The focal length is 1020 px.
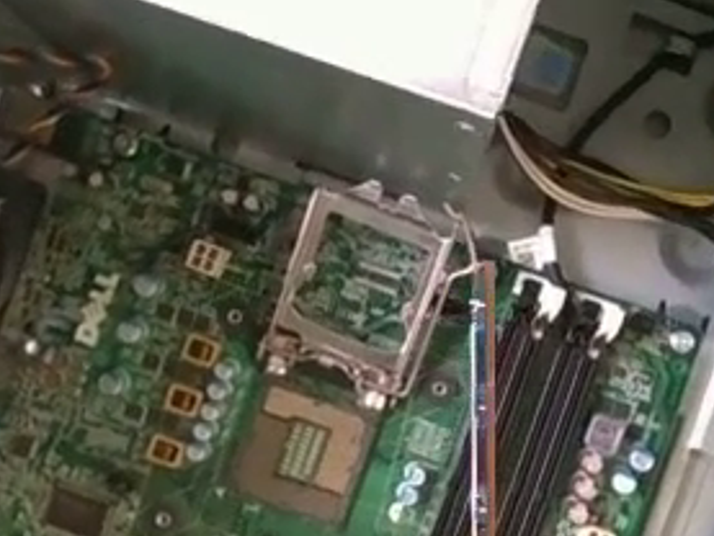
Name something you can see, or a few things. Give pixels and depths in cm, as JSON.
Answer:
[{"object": "motherboard", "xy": [106, 498], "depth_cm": 35.2}]

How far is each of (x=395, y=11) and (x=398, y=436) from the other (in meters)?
0.172

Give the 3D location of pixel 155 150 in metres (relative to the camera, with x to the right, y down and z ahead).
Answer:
(-0.069, -0.040, 0.362)

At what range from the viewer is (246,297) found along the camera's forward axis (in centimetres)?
35.5

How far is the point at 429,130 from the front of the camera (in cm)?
24.3

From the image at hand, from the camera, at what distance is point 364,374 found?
13.66 inches

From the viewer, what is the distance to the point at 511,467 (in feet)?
1.108

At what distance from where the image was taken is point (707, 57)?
1.196 ft

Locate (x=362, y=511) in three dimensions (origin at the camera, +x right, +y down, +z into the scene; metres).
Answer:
(0.002, 0.084, 0.347)

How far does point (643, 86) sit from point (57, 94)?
0.647 ft

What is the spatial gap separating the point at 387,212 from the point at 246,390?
0.080m

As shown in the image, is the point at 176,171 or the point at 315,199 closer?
the point at 315,199

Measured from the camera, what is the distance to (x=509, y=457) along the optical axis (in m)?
0.338

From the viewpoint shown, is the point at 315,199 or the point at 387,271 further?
the point at 387,271

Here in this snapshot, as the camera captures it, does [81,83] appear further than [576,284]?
No

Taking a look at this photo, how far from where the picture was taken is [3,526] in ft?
1.162

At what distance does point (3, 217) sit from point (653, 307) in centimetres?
21.6

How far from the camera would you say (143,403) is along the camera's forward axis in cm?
35.4
